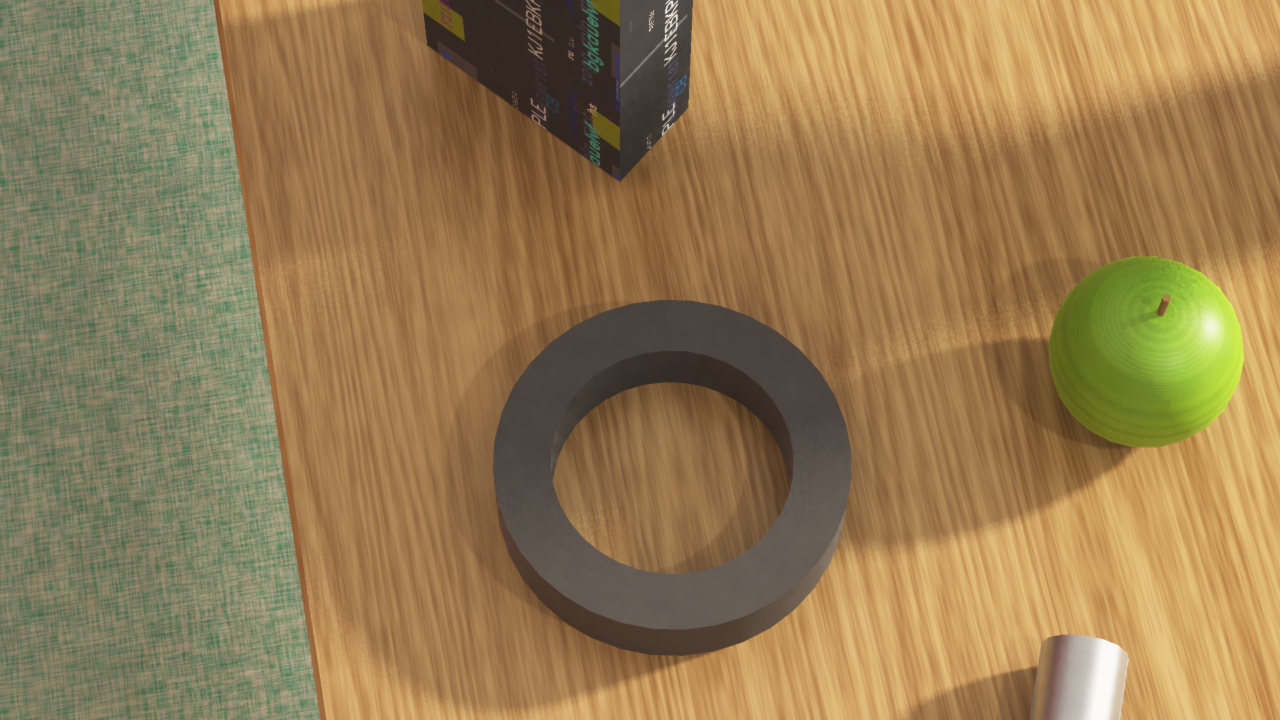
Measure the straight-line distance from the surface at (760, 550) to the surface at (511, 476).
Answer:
about 8.1 centimeters
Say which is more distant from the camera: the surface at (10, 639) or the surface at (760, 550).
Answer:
the surface at (10, 639)
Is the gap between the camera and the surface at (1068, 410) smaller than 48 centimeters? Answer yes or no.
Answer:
no
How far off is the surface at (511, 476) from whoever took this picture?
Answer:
about 87.5 centimeters
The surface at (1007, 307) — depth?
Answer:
about 92.8 centimeters
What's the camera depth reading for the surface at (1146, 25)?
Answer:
about 97.5 centimeters
